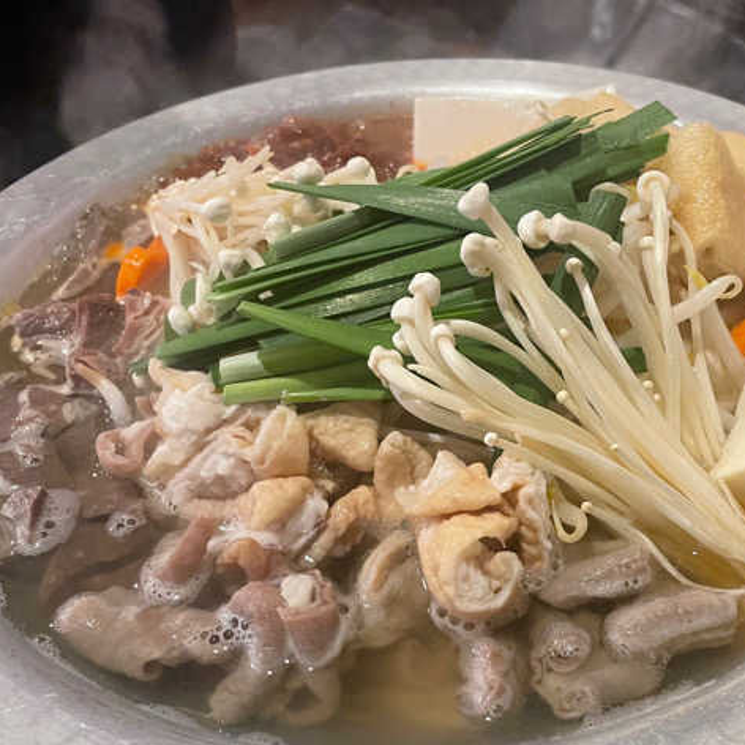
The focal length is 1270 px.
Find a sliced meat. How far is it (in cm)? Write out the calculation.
Position in the image: (138, 633)
Opposite edges: (52, 621), (229, 652)
Size in pixels = sqrt((229 - 52)^2 + (652 - 621)^2) = 180 px
Actual size: about 4.0 cm
Depth = focal length * actual size / size in pixels = 1270 * 4.0 / 180 = 28.2 cm
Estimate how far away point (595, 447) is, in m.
0.30
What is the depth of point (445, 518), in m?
0.29
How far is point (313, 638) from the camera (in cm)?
28.2
